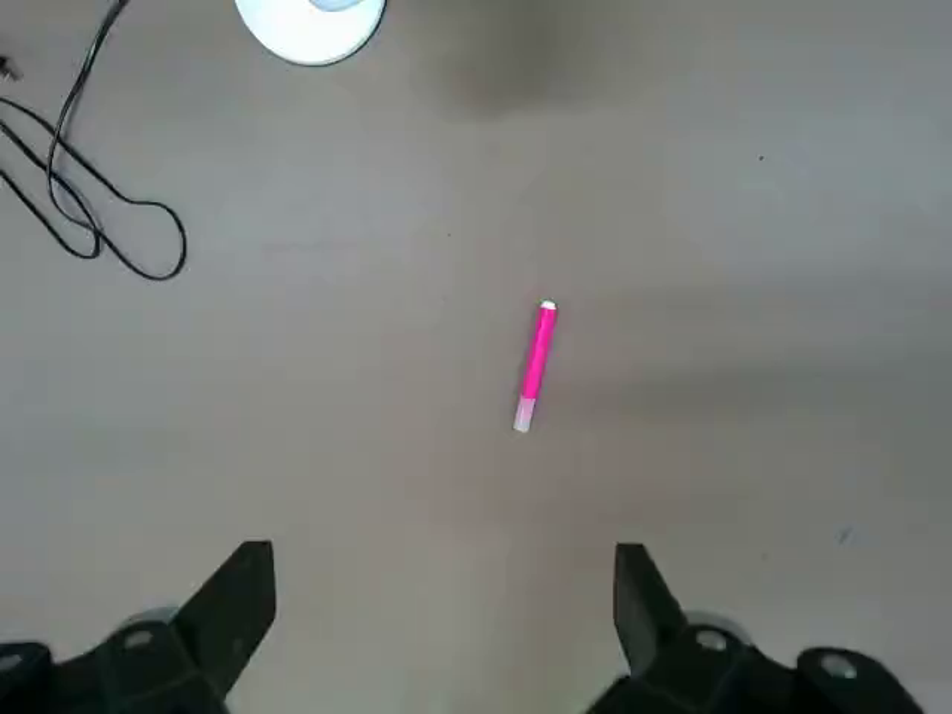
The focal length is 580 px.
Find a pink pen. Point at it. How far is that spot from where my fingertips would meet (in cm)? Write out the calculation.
Where the fingertips would meet: at (448, 552), depth ≈ 15.6 cm
Pink pen: at (546, 308), depth ≈ 55.5 cm
Forward = object depth - fingertip depth = 55.5 - 15.6 = 39.9 cm
Right of the fingertips ≈ 7.4 cm
Down from the fingertips ≈ -10.5 cm
Distance = √(forward² + right² + down²) = √(39.9² + 7.4² + (-10.5)²) = 41.9 cm
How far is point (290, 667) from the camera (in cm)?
65.3
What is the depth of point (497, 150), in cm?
54.1
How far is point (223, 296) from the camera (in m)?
0.578
